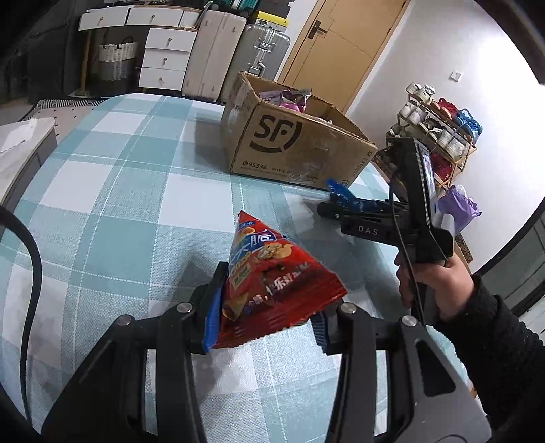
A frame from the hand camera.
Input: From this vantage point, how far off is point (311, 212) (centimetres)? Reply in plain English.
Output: I'd estimate 28 centimetres.
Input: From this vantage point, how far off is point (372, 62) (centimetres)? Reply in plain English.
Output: I'd estimate 188 centimetres.
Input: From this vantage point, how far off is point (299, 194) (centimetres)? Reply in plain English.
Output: I'd estimate 29 centimetres.
